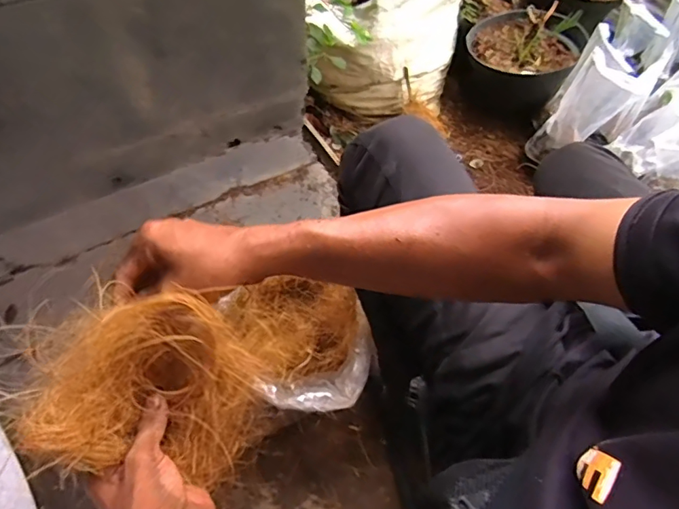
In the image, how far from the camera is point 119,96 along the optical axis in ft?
2.361

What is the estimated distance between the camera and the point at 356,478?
71.6 centimetres

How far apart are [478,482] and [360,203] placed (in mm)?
296

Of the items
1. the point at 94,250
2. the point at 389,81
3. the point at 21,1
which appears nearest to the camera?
the point at 21,1

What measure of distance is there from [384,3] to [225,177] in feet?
1.400

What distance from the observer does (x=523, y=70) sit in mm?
993

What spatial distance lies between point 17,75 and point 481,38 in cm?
86.8

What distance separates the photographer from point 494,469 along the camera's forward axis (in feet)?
1.292

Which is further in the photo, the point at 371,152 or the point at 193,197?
the point at 193,197

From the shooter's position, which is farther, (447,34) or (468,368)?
(447,34)

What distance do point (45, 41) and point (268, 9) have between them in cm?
29.6

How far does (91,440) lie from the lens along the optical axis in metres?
0.341

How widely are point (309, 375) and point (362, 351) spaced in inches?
2.93

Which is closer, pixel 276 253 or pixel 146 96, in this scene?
pixel 276 253

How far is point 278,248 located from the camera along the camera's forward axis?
36.5 cm

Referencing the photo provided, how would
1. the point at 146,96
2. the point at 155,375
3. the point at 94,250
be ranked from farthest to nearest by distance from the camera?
1. the point at 94,250
2. the point at 146,96
3. the point at 155,375

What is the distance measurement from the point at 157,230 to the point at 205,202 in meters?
0.524

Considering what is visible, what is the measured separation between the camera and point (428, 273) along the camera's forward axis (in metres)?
0.359

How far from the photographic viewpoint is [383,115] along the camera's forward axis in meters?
1.033

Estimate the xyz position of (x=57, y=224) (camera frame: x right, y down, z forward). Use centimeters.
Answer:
(-46.2, -4.9, 82.3)

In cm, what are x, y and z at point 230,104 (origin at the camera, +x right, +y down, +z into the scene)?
(-18.1, -25.1, 82.7)

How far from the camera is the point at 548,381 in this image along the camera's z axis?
1.439 ft

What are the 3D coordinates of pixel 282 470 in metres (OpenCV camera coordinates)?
(-0.082, 0.312, 0.718)
